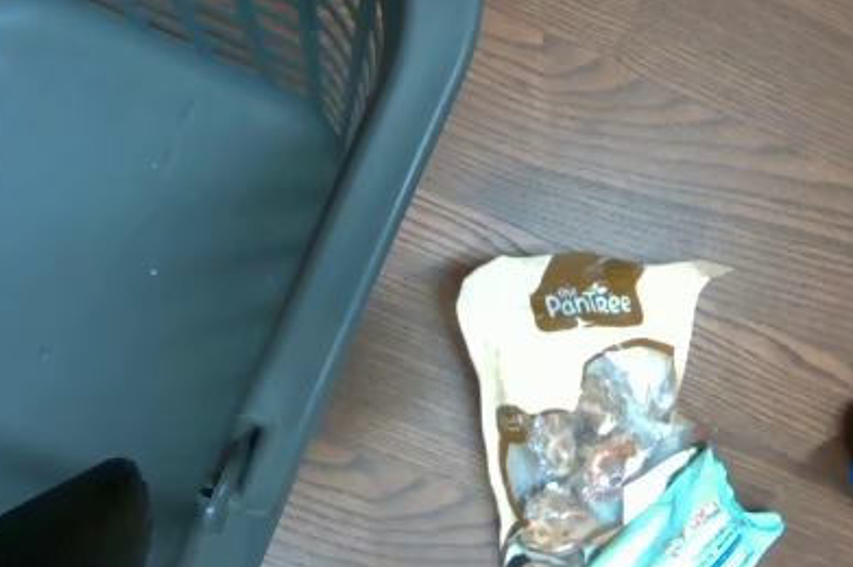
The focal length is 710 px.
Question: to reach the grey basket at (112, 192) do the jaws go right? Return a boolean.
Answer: false

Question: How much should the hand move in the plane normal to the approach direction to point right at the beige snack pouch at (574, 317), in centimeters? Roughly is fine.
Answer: 4 cm right, 14 cm down

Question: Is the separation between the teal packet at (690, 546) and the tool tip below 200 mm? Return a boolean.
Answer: false

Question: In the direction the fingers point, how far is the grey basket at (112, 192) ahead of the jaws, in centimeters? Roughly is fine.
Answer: 29 cm

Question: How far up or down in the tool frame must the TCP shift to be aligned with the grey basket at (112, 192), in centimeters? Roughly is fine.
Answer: 7 cm down

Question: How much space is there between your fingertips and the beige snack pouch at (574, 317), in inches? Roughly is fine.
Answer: 12 in

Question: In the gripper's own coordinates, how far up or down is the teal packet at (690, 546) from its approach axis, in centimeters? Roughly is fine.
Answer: 26 cm down

